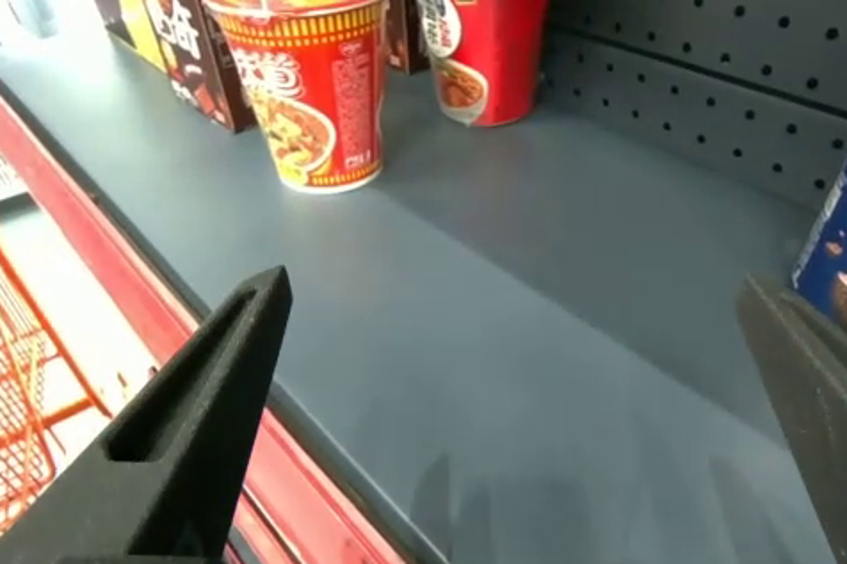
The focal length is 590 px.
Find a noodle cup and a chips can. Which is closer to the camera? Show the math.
Noodle cup: at (303, 31), depth ≈ 28.7 cm
Chips can: at (481, 20), depth ≈ 36.4 cm
Compare the depths: 28.7 < 36.4
Closer to the camera: noodle cup
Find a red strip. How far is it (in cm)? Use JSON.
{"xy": [298, 516], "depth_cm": 22.0}
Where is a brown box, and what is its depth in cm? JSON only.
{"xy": [404, 38], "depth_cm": 46.6}
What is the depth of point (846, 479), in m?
0.088
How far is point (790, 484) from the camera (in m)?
0.213
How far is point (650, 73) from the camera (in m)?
0.350
